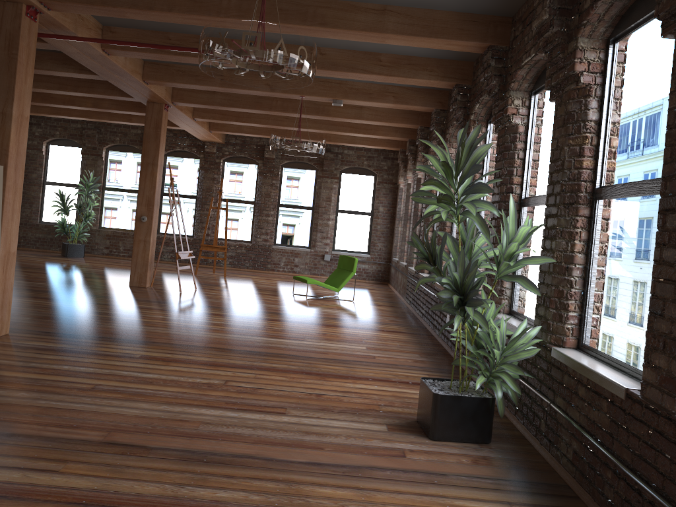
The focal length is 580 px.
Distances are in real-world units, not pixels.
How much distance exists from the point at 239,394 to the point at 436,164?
88.5 inches

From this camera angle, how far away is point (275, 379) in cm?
490

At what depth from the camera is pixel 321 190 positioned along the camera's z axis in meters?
14.6

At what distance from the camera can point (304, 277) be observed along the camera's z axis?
10.4m

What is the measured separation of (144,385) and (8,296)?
82.5 inches

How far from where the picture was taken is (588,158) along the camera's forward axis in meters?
3.78

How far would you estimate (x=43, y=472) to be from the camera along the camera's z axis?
9.37ft

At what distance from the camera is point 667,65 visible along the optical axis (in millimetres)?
3102

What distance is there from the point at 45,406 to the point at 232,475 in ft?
5.01

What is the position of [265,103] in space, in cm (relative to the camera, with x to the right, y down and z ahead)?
(-120, -204, 974)

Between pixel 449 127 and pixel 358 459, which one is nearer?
pixel 358 459

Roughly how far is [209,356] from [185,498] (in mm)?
2787

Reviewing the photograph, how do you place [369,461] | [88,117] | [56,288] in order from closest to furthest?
1. [369,461]
2. [56,288]
3. [88,117]

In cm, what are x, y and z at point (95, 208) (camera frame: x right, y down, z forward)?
(-605, -45, 1458)

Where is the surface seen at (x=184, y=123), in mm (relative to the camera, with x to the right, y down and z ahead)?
(-3065, -2064, 11679)

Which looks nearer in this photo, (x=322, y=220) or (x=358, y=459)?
(x=358, y=459)

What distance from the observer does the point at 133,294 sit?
892cm

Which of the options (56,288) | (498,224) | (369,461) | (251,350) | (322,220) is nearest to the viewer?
(369,461)

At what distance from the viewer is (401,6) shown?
535cm

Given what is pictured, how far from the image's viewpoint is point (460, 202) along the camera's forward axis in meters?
3.86

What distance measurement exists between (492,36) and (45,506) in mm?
4883

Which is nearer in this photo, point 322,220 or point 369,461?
point 369,461

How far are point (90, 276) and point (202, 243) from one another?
2.65 metres
